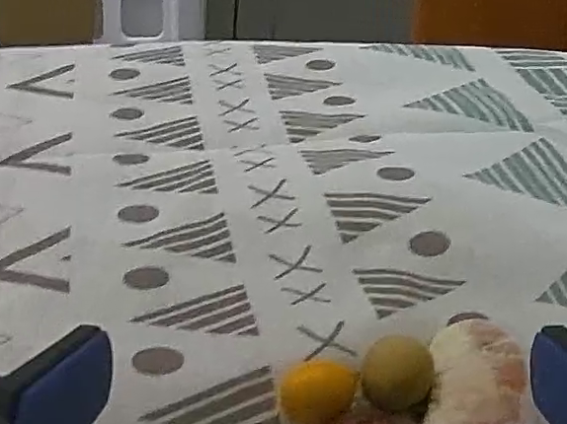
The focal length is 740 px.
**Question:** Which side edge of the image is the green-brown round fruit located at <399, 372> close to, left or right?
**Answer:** right

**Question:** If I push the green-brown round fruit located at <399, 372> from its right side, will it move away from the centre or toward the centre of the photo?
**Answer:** toward the centre

